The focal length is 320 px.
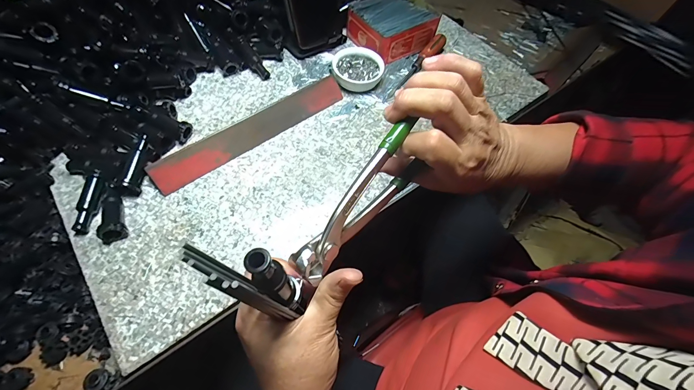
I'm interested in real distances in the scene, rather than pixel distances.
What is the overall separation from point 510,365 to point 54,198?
47.5 centimetres

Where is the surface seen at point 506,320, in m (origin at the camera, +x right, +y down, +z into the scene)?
(0.129, 0.102, 0.257)

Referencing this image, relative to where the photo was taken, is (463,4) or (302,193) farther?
(463,4)

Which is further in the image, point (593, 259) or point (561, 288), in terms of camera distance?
point (593, 259)

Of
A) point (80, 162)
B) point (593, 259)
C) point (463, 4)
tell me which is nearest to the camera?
point (80, 162)

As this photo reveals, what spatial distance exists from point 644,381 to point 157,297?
1.189ft

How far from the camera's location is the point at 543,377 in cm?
21.5

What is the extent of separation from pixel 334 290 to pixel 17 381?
1.005ft

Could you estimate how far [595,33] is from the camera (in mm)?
593

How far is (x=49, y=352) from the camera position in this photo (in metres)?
0.288

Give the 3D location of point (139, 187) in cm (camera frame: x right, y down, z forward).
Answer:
(-23.0, -0.8, 35.1)

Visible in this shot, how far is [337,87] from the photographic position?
451mm

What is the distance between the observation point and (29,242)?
0.322 metres

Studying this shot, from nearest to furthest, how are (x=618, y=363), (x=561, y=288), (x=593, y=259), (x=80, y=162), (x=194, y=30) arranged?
(x=618, y=363), (x=561, y=288), (x=80, y=162), (x=194, y=30), (x=593, y=259)

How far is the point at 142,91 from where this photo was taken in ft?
1.323

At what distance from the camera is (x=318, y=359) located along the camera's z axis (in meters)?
0.206

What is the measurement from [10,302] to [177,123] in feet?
0.774

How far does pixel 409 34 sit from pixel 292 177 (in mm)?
289

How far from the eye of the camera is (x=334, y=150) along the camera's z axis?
40.7 cm

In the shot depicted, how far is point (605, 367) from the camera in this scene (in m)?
0.183

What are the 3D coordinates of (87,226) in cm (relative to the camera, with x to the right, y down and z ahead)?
(-27.0, 3.3, 33.0)

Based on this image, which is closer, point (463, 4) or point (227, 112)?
point (227, 112)

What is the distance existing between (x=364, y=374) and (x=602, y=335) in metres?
0.358
